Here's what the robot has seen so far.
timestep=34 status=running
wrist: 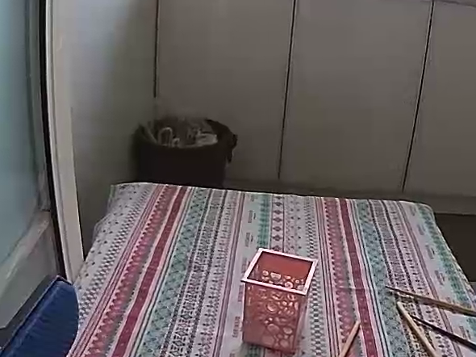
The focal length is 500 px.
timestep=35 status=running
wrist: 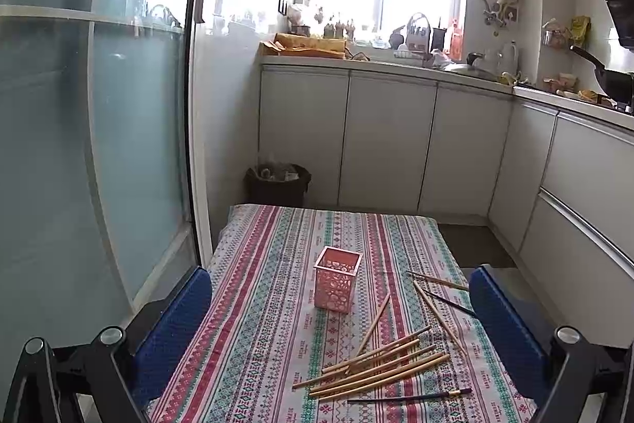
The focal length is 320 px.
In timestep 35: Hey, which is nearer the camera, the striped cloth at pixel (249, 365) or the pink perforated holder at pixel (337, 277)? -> Of the striped cloth at pixel (249, 365) and the pink perforated holder at pixel (337, 277), the shallower in depth is the striped cloth.
